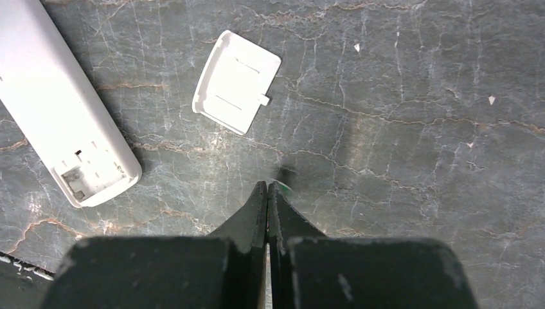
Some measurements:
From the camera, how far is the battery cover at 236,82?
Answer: ~15.6 cm.
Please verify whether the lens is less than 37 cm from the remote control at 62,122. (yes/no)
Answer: Yes.
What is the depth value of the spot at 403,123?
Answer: ~14.9 cm.
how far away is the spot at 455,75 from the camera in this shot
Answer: ~13.9 cm.
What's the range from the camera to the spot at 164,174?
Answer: ~18.3 cm.
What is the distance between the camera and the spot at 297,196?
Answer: ~17.0 cm.
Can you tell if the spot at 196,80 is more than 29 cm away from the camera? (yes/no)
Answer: No.
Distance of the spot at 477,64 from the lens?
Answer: ~13.6 cm.
